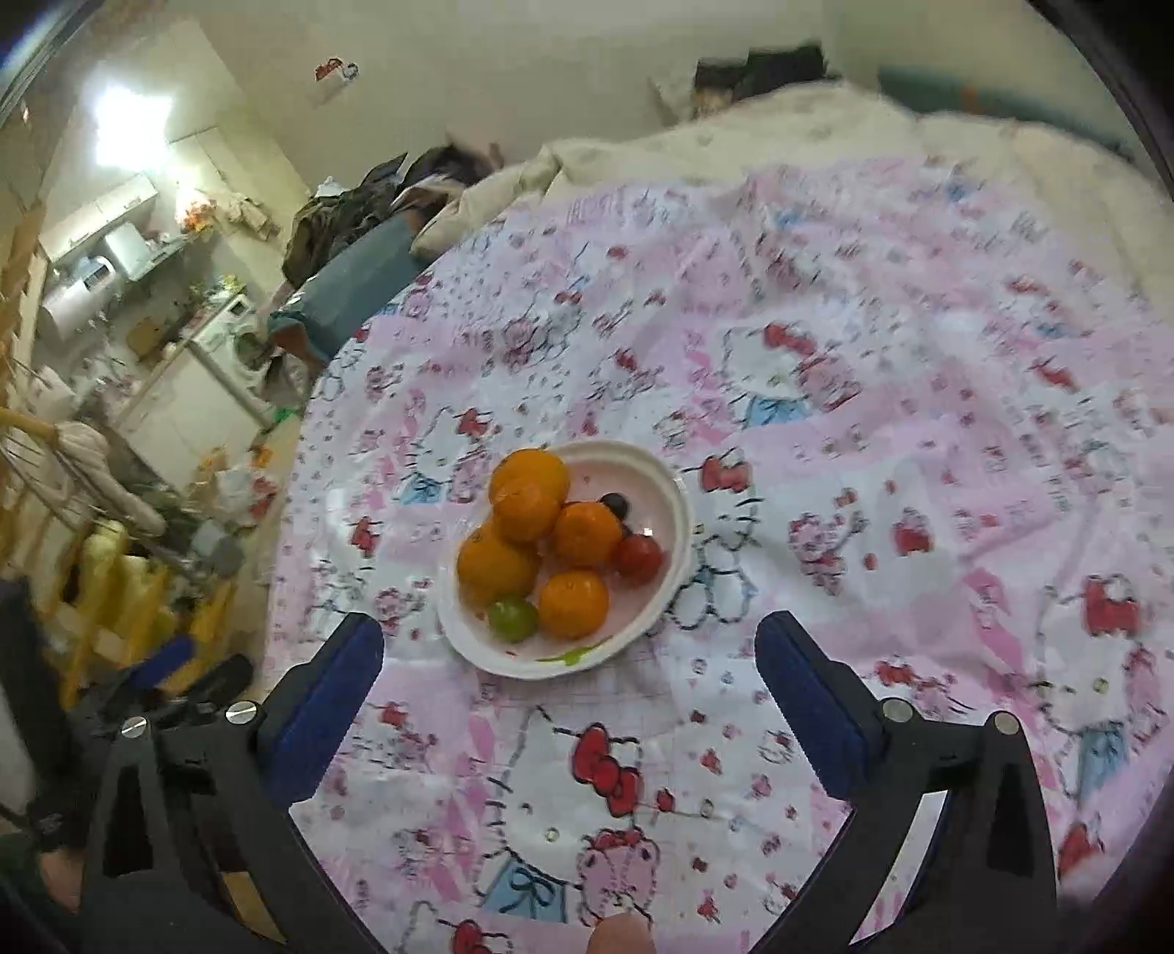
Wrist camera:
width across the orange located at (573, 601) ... 5 centimeters
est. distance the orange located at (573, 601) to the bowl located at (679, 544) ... 8 centimeters
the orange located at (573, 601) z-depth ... 27 centimeters
